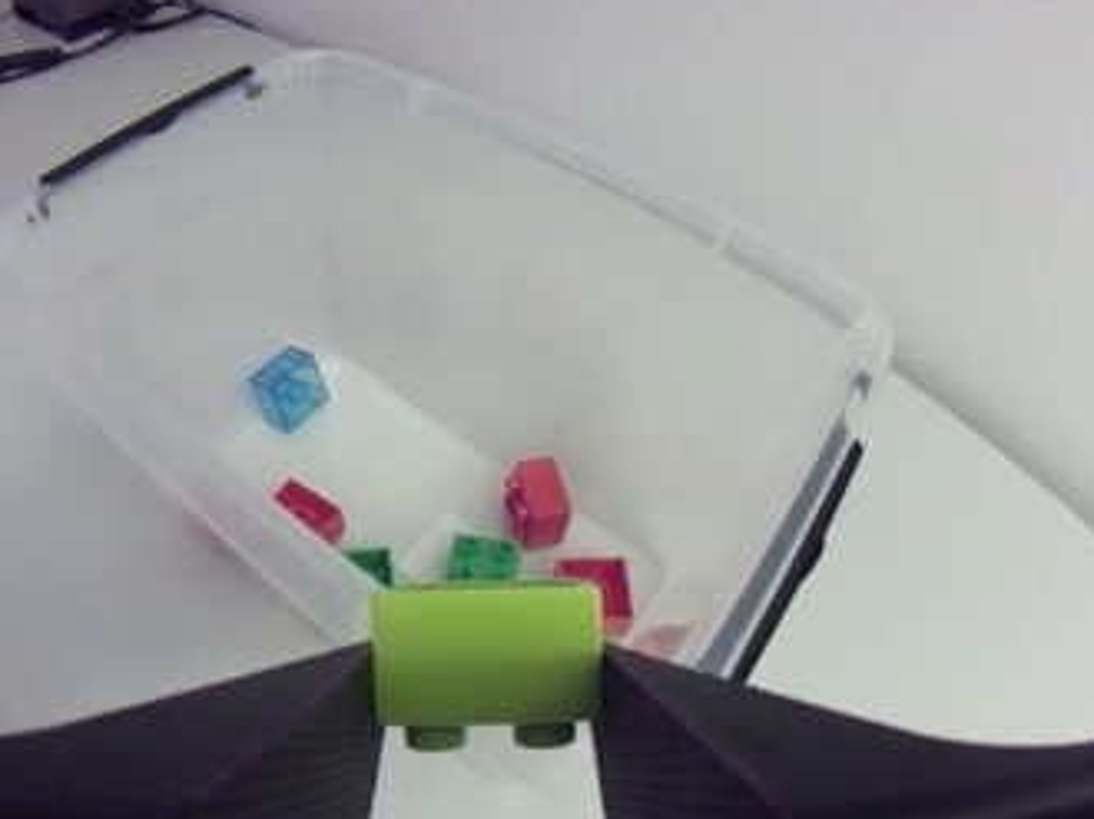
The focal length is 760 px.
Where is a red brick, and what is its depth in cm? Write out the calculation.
Location: (535, 499)
Edge pixels: (525, 458), (548, 548)
Size in pixels = sqrt((548 - 525)**2 + (548 - 458)**2) = 93 px
True size ~ 4.4 cm
Distance = focal length * true size / size in pixels = 760 * 4.4 / 93 = 36.0 cm
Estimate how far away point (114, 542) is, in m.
0.350
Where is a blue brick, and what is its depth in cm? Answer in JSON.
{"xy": [283, 392], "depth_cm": 37.8}
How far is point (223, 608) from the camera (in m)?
0.336
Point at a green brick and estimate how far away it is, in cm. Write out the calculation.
Location: (482, 651)
Edge pixels: (484, 581), (487, 724)
Size in pixels = sqrt((487 - 484)**2 + (724 - 581)**2) = 143 px
True size ~ 2.0 cm
Distance = focal length * true size / size in pixels = 760 * 2.0 / 143 = 10.6 cm
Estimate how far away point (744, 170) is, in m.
0.472
